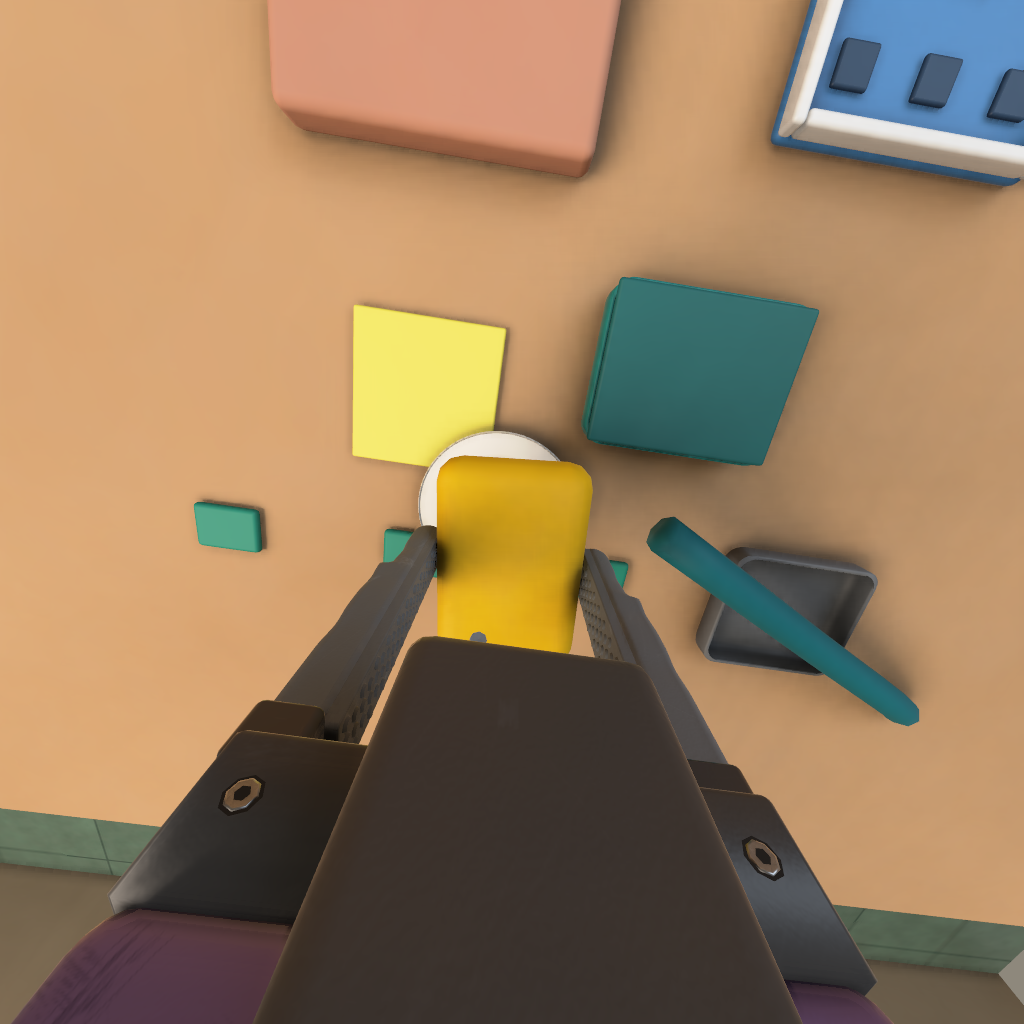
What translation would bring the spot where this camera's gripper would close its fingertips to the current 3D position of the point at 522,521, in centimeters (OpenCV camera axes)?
(0.5, -1.5, -2.8)

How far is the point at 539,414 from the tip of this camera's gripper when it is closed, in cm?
9.4

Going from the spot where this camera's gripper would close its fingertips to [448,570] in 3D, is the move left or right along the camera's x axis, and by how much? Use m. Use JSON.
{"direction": "left", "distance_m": 0.024}

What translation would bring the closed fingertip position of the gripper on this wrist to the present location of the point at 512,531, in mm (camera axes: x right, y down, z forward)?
(1, -12, -27)

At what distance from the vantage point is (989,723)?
0.951 ft

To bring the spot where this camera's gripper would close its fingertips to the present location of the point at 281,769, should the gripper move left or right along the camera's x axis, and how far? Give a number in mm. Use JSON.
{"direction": "left", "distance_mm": 30}

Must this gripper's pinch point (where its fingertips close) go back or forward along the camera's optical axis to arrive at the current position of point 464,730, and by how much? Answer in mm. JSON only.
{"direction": "back", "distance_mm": 132}

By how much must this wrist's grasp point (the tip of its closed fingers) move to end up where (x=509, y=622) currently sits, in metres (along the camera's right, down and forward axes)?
(0.000, 0.026, -0.014)

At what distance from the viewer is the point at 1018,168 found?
0.166m

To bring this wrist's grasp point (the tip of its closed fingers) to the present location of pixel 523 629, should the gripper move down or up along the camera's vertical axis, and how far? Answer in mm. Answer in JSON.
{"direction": "down", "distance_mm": 29}

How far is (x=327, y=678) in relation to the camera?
0.257ft

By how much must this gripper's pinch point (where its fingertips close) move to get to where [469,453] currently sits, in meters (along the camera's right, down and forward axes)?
(-0.024, -0.052, 0.050)

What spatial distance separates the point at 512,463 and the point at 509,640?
2.88 inches

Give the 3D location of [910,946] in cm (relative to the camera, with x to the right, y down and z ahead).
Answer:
(175.6, 191.5, 166.8)

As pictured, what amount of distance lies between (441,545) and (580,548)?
54mm

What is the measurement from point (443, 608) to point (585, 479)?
77mm

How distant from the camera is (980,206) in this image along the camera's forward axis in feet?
0.604

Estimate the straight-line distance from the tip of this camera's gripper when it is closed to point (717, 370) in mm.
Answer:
138

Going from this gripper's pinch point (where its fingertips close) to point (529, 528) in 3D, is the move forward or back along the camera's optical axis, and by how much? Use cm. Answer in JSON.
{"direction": "back", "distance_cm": 2.8}

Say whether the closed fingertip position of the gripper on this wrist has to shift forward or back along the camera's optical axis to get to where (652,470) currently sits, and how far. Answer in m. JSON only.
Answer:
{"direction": "forward", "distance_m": 0.062}
